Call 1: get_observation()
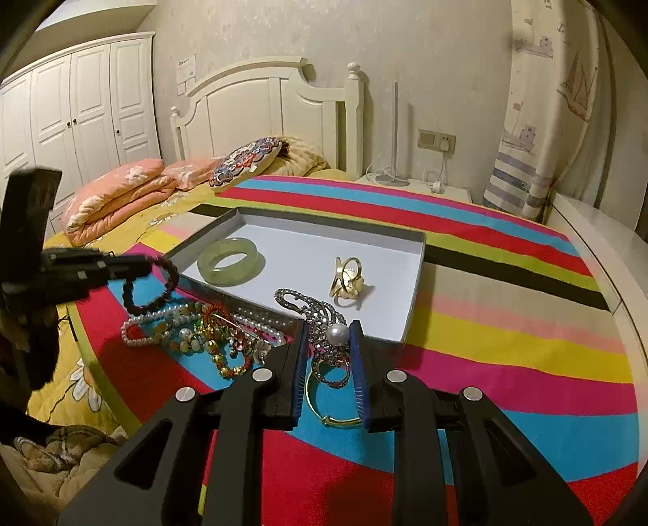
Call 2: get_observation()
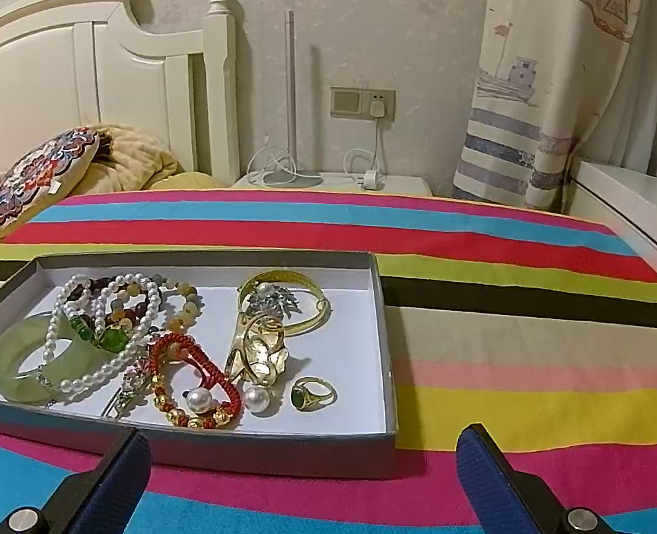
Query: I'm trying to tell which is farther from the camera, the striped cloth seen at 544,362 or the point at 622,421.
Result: the striped cloth seen at 544,362
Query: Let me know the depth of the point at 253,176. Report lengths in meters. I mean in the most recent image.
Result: roughly 1.182 m
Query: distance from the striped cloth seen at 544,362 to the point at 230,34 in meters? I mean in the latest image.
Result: roughly 1.106 m
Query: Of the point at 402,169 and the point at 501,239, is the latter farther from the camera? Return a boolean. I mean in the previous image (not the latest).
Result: false
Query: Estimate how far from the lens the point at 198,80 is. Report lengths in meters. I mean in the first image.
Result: roughly 1.264 m
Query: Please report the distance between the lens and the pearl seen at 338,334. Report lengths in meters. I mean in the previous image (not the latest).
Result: roughly 0.113 m
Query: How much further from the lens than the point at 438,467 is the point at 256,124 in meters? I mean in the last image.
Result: roughly 0.992 m
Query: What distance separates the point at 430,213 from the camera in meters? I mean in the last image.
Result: roughly 0.487 m
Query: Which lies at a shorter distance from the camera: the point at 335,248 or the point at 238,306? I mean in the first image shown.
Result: the point at 238,306
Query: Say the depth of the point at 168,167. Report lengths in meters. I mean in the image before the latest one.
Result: roughly 1.452 m
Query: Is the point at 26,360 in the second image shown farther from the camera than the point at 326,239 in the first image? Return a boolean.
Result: false
